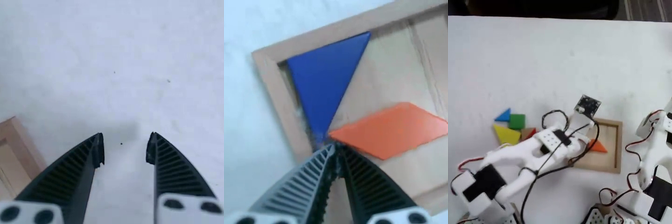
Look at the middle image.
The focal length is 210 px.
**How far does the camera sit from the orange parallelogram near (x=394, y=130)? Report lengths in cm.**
~13.1 centimeters

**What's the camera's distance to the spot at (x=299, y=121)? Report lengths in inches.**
~5.2 inches

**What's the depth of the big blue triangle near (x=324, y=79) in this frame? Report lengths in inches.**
~5.0 inches

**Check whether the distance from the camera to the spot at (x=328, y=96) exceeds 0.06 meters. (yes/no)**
yes

